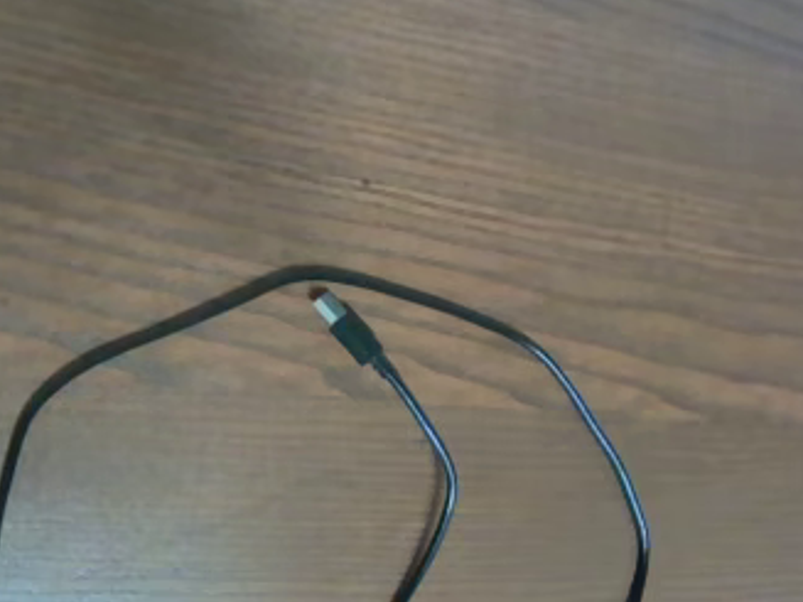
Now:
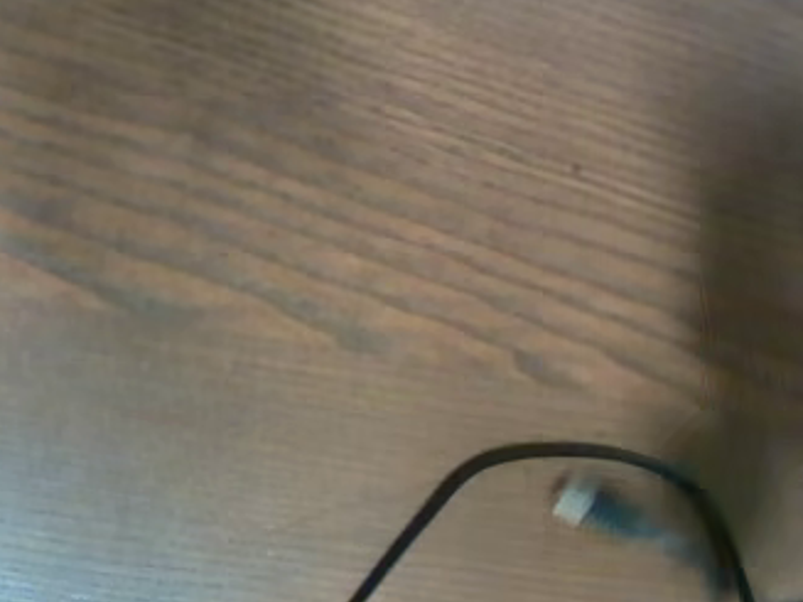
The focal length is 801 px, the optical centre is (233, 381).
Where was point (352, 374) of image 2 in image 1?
[153, 408]
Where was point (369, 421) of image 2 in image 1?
[177, 454]
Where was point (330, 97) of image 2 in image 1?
[101, 133]
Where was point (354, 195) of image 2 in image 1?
[137, 228]
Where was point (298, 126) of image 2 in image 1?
[70, 165]
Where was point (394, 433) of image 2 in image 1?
[204, 463]
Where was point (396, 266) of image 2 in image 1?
[189, 295]
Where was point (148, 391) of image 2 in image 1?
out of view
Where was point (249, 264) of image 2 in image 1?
[31, 307]
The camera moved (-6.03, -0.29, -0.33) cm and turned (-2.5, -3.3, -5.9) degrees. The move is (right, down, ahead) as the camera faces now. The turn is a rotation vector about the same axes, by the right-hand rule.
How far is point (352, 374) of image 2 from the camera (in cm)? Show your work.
In image 1: (153, 408)
Lens distortion: small
Corrected for the turn = (153, 408) rotated by (2.5, 3.3, 5.9) degrees = (199, 367)
Disparity in x = 199 - 352 = -153 px
Pixels from centre = 199 - 233 = -34 px
Depth = (focal length * move right - pixels from centre * move ahead) / disparity = (801 * (-6.03) - (-34) * (-0.33)) / (-153) = (-4830.03 - 11.22) / (-153) = -4841.25 / (-153) = 31.6 cm
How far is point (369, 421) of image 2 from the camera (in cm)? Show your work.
In image 1: (177, 454)
Lens distortion: small
Corrected for the turn = (177, 454) rotated by (2.5, 3.3, 5.9) degrees = (218, 415)
Disparity in x = 218 - 369 = -151 px
Pixels from centre = 218 - 233 = -15 px
Depth = (focal length * move right - pixels from centre * move ahead) / disparity = (801 * (-6.03) - (-15) * (-0.33)) / (-151) = (-4830.03 - 4.95) / (-151) = -4834.98 / (-151) = 32.0 cm
